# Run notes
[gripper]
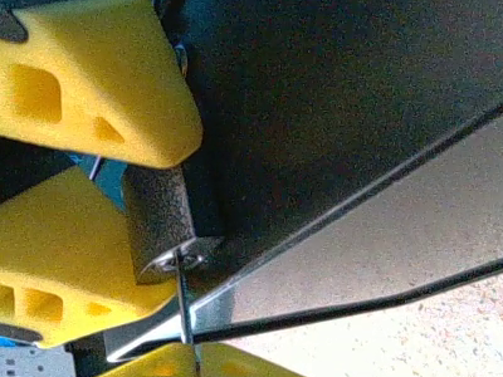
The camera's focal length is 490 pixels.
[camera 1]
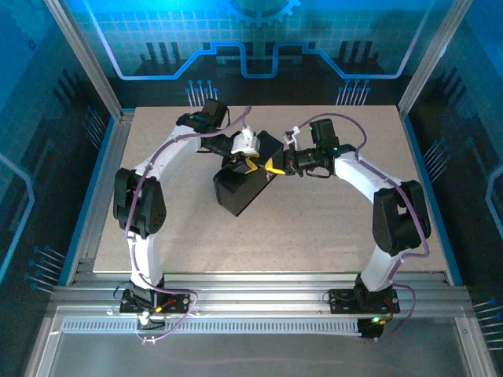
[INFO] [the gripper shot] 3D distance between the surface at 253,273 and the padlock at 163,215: 2.2 cm.
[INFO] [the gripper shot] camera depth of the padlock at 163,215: 10.3 cm.
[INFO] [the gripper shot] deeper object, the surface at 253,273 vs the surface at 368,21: The surface at 253,273.
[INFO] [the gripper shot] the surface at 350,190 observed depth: 7.6 cm.
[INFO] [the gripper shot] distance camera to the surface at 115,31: 9.4 cm.
